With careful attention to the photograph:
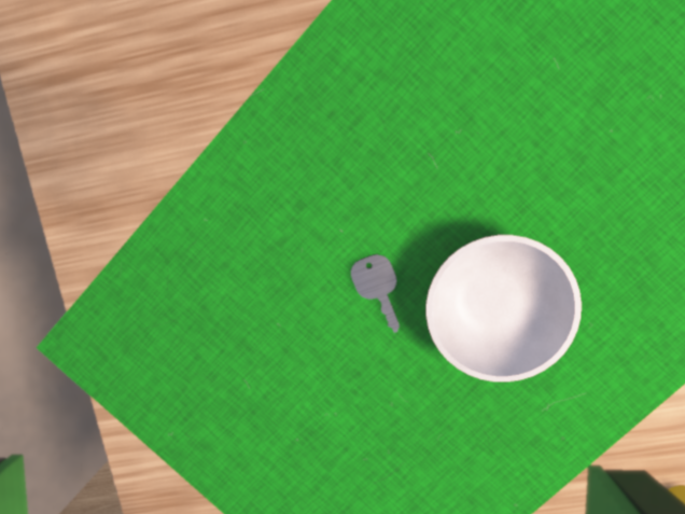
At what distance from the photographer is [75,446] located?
0.729m

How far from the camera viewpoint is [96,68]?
0.329 metres

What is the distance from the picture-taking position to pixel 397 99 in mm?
318

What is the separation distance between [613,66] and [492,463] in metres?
0.245

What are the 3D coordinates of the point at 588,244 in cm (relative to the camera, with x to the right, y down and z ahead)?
(14.2, -0.8, 32.4)

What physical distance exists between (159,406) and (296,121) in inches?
8.01

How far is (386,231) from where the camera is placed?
33.3 cm

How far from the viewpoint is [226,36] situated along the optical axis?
1.049 feet

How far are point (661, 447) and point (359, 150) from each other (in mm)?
257

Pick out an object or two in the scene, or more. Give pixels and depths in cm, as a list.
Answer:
- bowl (503, 308): 33.1 cm
- key (376, 283): 33.6 cm

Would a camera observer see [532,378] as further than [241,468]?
No

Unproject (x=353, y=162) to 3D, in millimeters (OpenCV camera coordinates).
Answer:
(7, -56, 327)

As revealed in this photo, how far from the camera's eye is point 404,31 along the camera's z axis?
1.021 ft

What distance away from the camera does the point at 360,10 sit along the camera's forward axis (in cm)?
31.1

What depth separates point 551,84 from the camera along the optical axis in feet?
1.017

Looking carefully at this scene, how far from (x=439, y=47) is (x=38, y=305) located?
61.2 centimetres

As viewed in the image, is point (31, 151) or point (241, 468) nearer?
point (31, 151)
